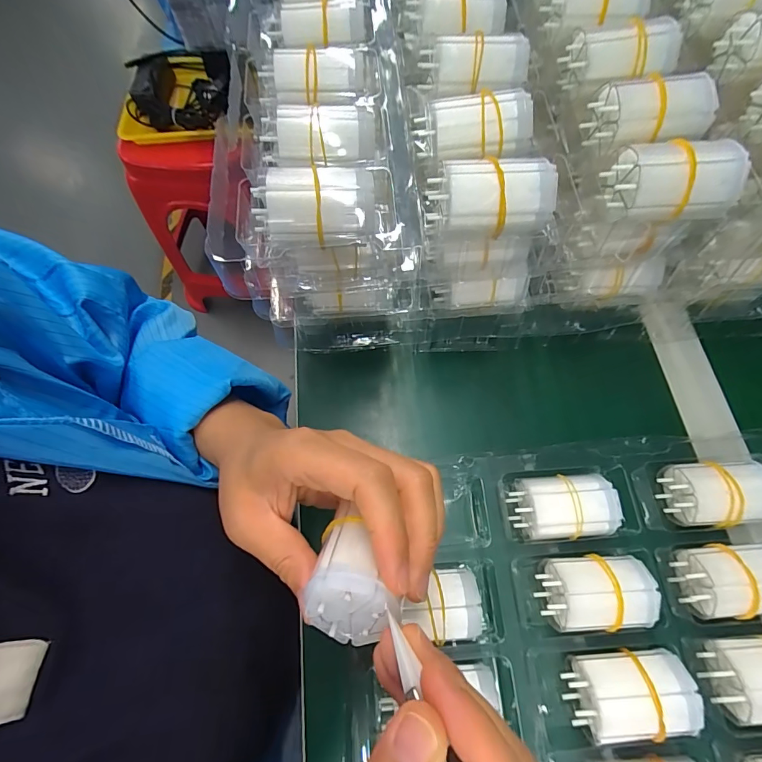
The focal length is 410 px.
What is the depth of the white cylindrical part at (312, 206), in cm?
21.0
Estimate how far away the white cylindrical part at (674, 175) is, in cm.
21.5
